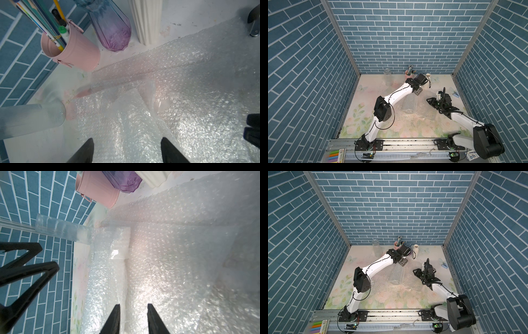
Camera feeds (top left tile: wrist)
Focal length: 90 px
How far up or down in the gripper frame must the TCP shift to be aligned with the blue-purple vase at 112,28? Answer: For the arm to point straight at the blue-purple vase at 112,28, its up/down shift in the gripper's own frame is 10.3 cm up.
Relative to my fingertips, how far to the side is the blue-purple vase at 112,28? Answer: The left/right gap between the gripper fingers and the blue-purple vase at 112,28 measures 3.4 cm left.
depth from camera for the blue-purple vase at 112,28 Answer: Along the camera's viewing axis, the blue-purple vase at 112,28 is 20.3 cm out.
